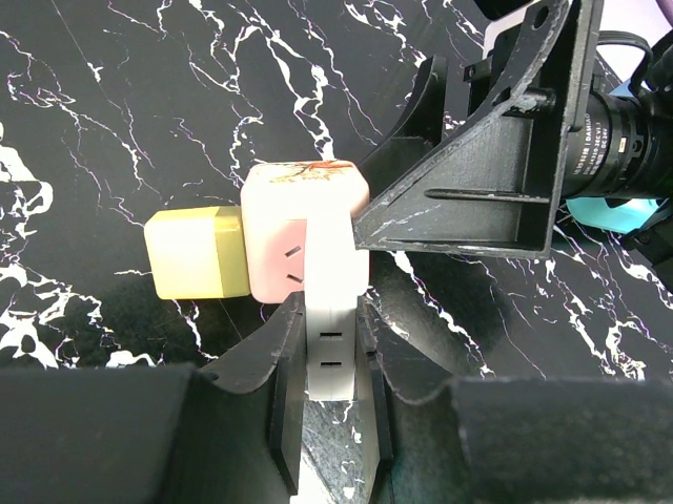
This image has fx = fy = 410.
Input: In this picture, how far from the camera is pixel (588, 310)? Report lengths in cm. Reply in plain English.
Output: The camera sees pixel (588, 310) at a depth of 33.7cm.
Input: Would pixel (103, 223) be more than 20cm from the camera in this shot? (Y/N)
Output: Y
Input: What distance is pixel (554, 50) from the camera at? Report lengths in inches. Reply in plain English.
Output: From the viewpoint of this photo, pixel (554, 50) is 6.2in away.
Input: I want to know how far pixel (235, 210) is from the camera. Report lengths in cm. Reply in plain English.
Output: In this image, the depth of pixel (235, 210) is roughly 19.3cm.
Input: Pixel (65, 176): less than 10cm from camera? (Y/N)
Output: N
